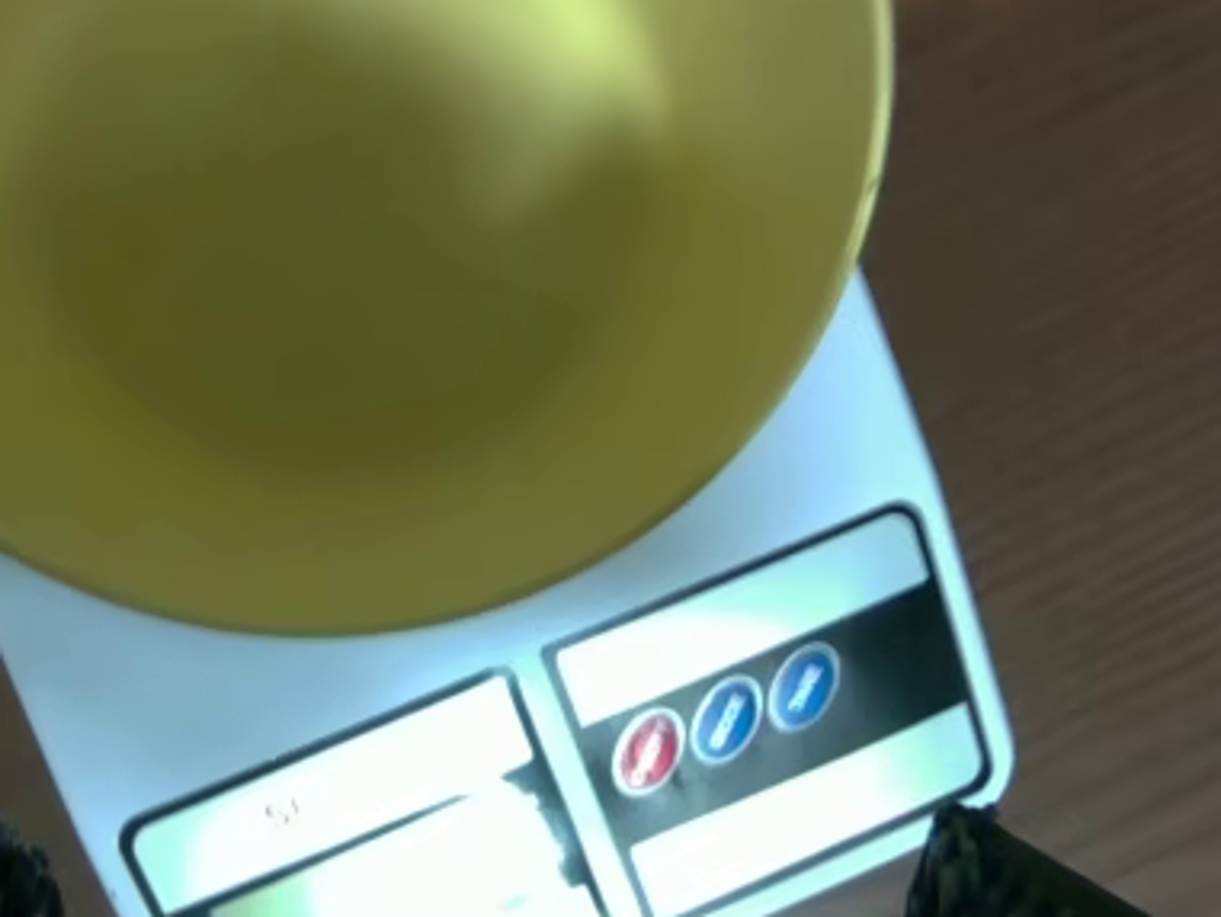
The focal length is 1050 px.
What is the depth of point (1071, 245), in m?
0.198
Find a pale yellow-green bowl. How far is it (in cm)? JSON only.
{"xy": [299, 254], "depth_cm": 14.6}
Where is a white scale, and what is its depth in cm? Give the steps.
Location: (427, 822)
Endpoints: (80, 832), (965, 581)
Span in pixels = sqrt((965 - 80)**2 + (832 - 581)**2) = 920 px
True span ~ 15.1 cm
Distance = focal length * true span / span in pixels = 1050 * 15.1 / 920 = 17.2 cm
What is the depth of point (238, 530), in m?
0.124
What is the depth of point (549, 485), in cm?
12.5
